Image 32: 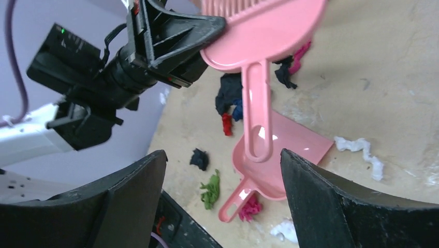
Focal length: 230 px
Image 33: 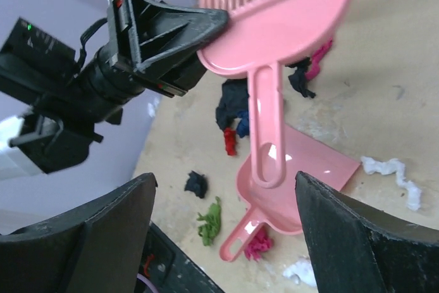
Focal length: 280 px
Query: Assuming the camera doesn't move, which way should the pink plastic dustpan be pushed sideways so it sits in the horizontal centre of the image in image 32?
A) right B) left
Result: B
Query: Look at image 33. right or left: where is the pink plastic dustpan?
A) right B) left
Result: A
